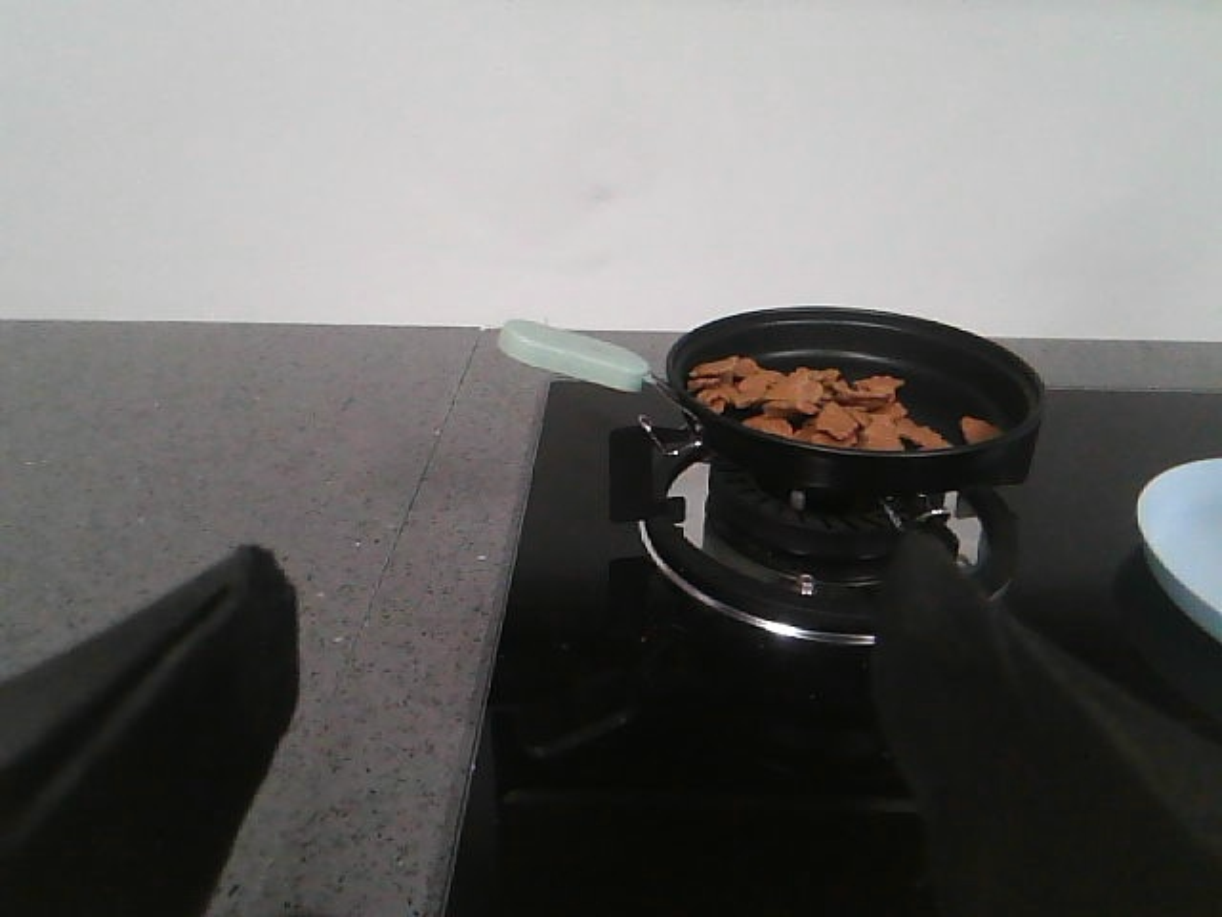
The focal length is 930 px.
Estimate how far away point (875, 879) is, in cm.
29.4
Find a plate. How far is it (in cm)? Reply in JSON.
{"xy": [1180, 501], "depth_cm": 46.7}
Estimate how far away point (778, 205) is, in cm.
67.1
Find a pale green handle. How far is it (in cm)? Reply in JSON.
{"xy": [575, 354], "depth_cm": 37.8}
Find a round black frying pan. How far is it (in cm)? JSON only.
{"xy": [957, 373], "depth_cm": 46.8}
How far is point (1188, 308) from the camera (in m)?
0.700
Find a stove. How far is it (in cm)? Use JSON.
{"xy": [684, 759], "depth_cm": 33.7}
